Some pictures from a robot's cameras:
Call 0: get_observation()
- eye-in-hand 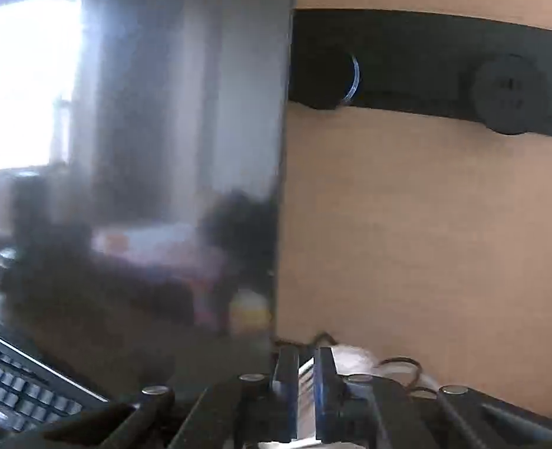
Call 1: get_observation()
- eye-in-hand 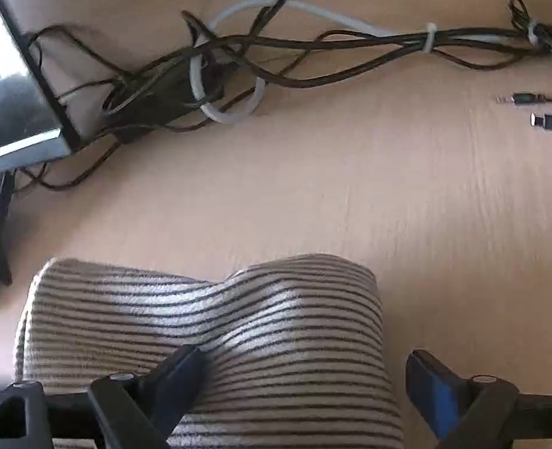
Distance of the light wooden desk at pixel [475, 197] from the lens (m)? 0.214
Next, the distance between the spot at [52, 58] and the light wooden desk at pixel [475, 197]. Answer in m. 0.468
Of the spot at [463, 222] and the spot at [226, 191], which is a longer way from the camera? spot at [226, 191]
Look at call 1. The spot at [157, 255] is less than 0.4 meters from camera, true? yes
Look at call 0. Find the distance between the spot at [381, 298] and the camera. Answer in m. 0.382
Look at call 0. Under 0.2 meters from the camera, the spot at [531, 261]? no
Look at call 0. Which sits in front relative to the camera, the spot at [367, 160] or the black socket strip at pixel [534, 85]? black socket strip at pixel [534, 85]
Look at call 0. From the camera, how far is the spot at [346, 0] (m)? 0.311
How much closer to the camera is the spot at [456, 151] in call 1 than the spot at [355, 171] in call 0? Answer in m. 0.117
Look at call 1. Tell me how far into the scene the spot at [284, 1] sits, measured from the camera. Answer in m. 0.295
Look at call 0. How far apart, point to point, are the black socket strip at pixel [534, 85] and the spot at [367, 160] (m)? 0.145
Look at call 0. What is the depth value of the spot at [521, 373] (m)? 0.341
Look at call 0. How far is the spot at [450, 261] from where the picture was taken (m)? 0.343
